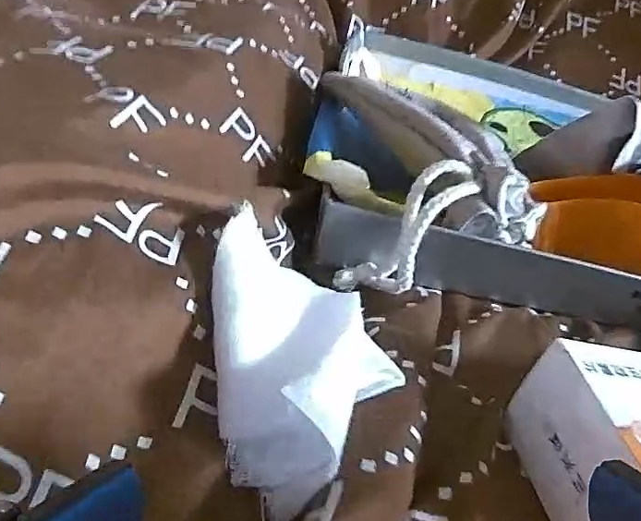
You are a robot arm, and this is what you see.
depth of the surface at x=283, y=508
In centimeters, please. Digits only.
19
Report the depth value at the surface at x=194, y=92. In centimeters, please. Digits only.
30
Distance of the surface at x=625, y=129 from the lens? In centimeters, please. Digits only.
32
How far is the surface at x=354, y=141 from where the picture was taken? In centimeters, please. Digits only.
36
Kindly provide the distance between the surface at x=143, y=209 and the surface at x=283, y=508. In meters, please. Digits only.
0.12
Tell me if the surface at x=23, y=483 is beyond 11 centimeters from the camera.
Yes
